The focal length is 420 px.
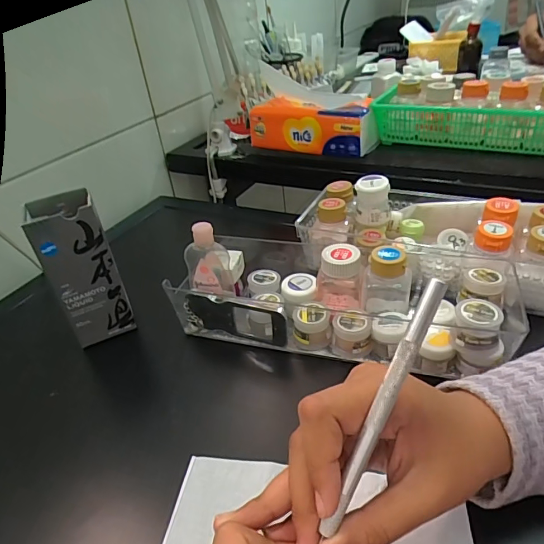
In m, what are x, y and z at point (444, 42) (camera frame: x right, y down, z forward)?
(0.370, -0.492, 0.910)

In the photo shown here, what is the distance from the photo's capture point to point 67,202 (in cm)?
38.8

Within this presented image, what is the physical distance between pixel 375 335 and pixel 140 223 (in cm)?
39.2

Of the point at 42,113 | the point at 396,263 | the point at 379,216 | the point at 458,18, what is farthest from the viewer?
the point at 458,18

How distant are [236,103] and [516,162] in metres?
0.40

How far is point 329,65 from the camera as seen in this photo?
3.402ft

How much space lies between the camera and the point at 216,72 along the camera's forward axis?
24.69 inches

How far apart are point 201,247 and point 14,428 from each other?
349mm

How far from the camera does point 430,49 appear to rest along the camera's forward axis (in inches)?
35.49

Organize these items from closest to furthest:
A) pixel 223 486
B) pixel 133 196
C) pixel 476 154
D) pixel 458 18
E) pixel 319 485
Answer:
pixel 319 485 < pixel 223 486 < pixel 476 154 < pixel 133 196 < pixel 458 18

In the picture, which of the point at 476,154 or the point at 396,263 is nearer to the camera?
the point at 396,263

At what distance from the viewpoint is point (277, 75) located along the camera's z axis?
572mm

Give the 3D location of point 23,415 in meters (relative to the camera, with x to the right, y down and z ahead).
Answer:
(-0.302, 0.174, 0.516)

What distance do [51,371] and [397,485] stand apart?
0.47m

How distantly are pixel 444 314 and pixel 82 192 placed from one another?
342 mm

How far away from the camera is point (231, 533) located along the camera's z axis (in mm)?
174

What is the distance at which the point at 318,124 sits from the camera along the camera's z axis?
0.57 meters

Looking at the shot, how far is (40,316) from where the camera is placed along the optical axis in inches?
19.94

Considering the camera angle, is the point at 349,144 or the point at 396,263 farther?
the point at 349,144

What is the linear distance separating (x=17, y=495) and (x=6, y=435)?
0.07 meters

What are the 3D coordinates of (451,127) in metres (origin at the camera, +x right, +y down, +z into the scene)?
(0.228, -0.184, 0.541)

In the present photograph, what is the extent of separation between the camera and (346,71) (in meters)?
1.08
